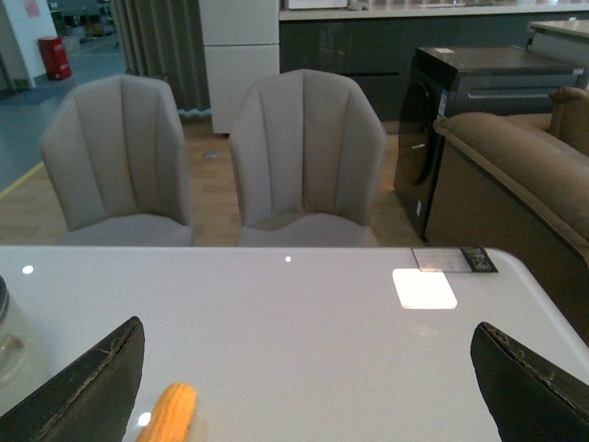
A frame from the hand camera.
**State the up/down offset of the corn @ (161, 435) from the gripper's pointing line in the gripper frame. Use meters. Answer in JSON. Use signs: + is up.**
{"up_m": -0.290}

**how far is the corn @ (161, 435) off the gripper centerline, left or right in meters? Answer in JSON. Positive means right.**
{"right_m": -0.121}

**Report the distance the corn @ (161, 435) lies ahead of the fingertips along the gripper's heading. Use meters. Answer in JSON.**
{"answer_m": 0.170}

